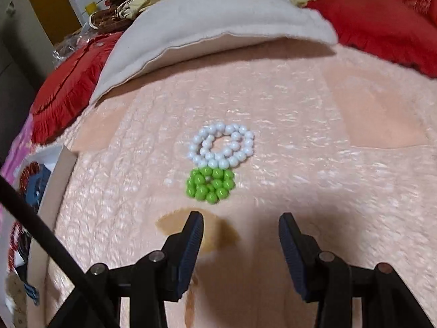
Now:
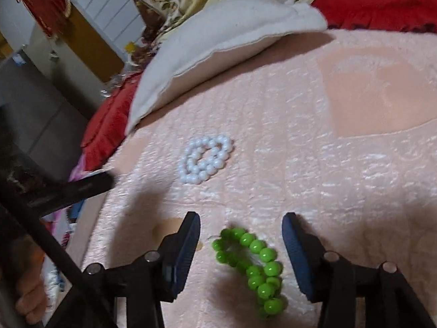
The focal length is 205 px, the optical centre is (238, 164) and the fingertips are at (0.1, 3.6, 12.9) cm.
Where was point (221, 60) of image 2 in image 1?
[224, 43]
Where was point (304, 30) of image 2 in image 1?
[318, 40]
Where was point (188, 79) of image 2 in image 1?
[181, 53]
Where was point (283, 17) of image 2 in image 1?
[302, 22]
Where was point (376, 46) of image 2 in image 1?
[372, 72]
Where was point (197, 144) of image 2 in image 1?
[211, 127]
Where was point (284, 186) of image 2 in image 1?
[313, 181]
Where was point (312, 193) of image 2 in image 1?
[339, 188]
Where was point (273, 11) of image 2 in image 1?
[291, 11]
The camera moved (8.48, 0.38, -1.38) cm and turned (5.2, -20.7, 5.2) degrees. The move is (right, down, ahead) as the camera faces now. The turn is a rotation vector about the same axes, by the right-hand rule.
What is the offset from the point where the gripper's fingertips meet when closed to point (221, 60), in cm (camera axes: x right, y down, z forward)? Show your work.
Match in image 1: (224, 43)
Lens distortion: significant, but it mostly cancels in the depth
Without the rotation = (224, 43) rotated by (-5.2, 20.7, -5.2) degrees = (288, 62)
Disparity in x = 288 − 221 = 67 px
Pixels from centre = 288 − 238 = 50 px
Depth = (focal length × move right − pixels from centre × move ahead) / disparity = (205 × 8.48 − 50 × (-1.38)) / 67 = (1738.4 − (-69)) / 67 = 1807.4 / 67 = 27.0 cm
Right of the camera ≈ -2.5 cm
Down from the camera ≈ -15.0 cm
Offset = (right, down, depth) − fingertips = (-2.5, -15.0, 27.0) − (0.1, 3.6, 12.9) = (-2.6, -18.6, 14.1) cm
Between the fingers? no
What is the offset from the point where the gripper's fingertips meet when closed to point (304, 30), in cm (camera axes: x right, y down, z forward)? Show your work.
Match in image 1: (318, 40)
Lens distortion: significant, but it mostly cancels in the depth
Without the rotation = (318, 40) rotated by (-5.2, 20.7, -5.2) degrees = (399, 28)
Disparity in x = 399 − 304 = 95 px
Pixels from centre = 399 − 238 = 161 px
Depth = (focal length × move right − pixels from centre × move ahead) / disparity = (205 × 8.48 − 161 × (-1.38)) / 95 = (1738.4 − (-222.18)) / 95 = 1960.58 / 95 = 20.6 cm
Right of the camera ≈ 8.3 cm
Down from the camera ≈ -16.8 cm
Offset = (right, down, depth) − fingertips = (8.3, -16.8, 20.6) − (0.1, 3.6, 12.9) = (8.2, -20.4, 7.7) cm
Between the fingers? no
